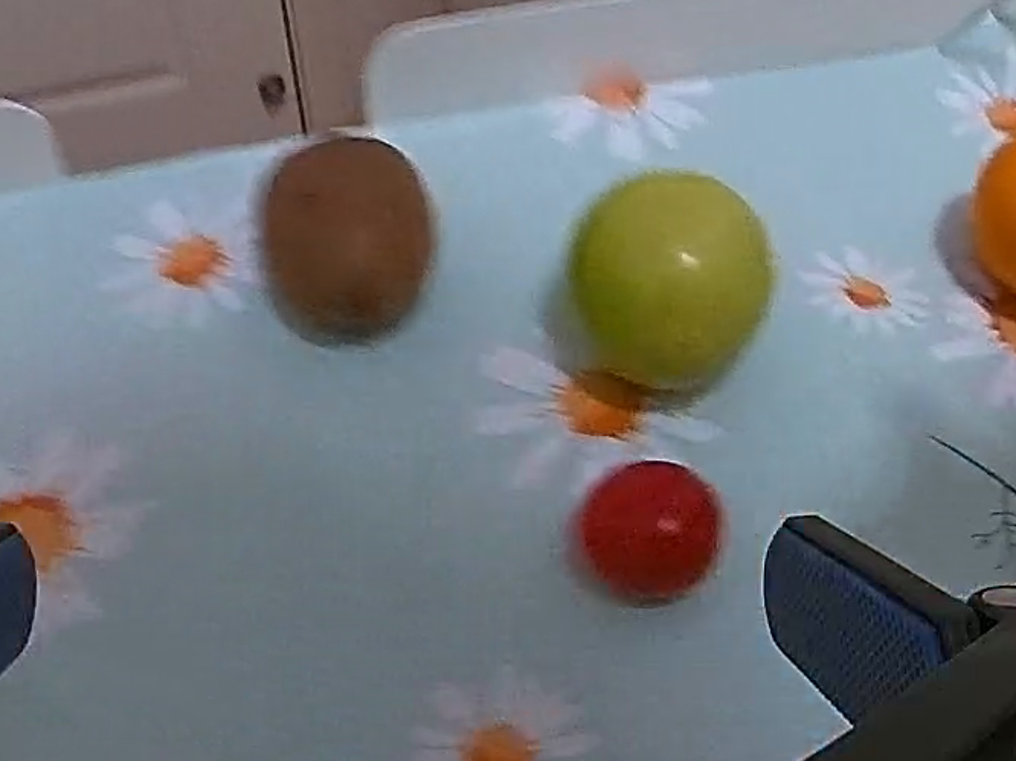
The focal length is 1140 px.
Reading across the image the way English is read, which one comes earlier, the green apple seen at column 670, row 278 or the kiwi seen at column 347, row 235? the kiwi
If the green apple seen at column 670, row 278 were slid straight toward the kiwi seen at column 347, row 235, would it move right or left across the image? left
